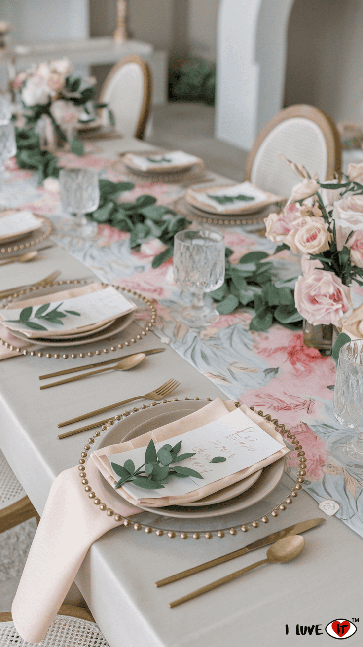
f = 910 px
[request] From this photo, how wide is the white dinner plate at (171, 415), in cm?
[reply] 23.8cm.
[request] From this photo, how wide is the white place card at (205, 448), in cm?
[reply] 8.2cm.
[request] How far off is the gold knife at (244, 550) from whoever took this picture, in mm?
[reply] 1202mm.
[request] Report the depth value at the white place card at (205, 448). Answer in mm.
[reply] 1346mm.
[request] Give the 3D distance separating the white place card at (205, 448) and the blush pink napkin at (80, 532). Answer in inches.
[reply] 9.0in.
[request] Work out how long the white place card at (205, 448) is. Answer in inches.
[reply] 9.3in.
